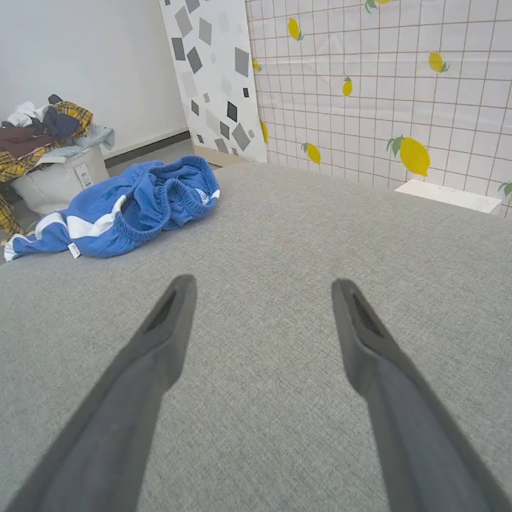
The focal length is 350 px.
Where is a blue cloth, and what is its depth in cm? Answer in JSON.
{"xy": [151, 200], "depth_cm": 36.8}
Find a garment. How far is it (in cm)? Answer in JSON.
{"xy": [18, 141], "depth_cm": 117.0}
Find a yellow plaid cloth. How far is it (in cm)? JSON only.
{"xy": [2, 169], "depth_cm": 117.7}
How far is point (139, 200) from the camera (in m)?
0.365
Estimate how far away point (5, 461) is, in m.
0.206
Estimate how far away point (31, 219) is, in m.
1.403
